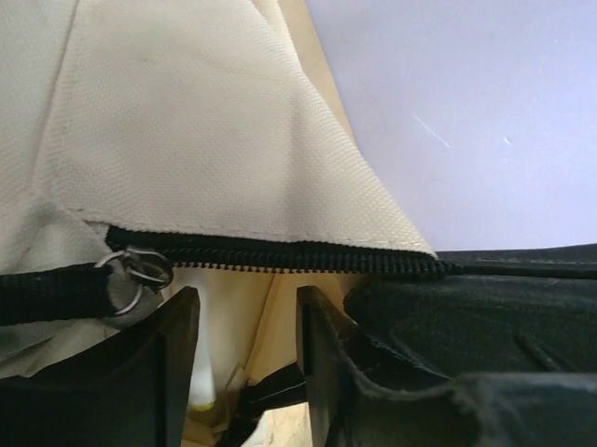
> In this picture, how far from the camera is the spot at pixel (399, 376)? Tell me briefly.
I'd say 2.8 inches.
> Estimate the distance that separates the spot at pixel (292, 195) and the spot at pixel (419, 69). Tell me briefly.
Straight line: 16.3 inches.
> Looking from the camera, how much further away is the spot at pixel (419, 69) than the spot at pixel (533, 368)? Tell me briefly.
Around 14.3 inches, I think.
